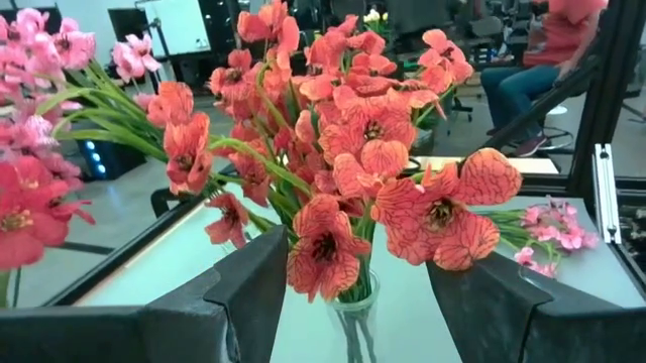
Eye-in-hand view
distance, fingertips to the red flower at (x=436, y=231):
30 millimetres
